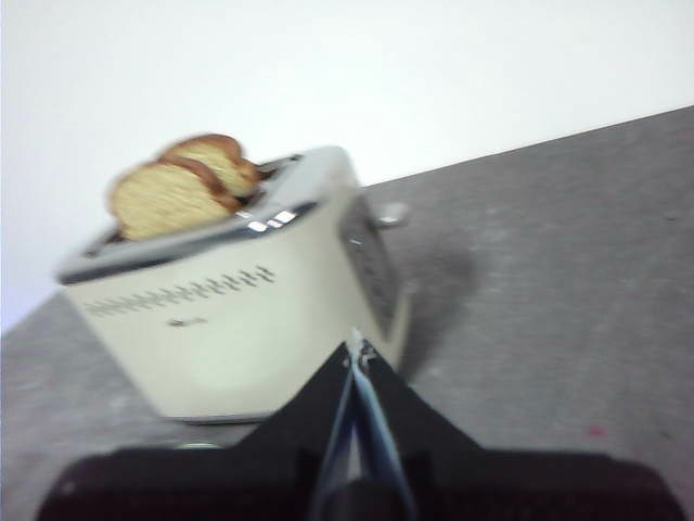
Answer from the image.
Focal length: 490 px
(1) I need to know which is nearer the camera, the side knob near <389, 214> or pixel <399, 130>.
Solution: side knob near <389, 214>
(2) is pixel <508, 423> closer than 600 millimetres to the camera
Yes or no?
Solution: Yes.
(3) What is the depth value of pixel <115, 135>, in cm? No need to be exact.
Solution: 84
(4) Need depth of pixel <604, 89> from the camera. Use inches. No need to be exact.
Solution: 26
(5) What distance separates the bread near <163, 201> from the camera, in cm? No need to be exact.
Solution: 36
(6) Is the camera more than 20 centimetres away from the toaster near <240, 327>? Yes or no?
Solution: Yes.
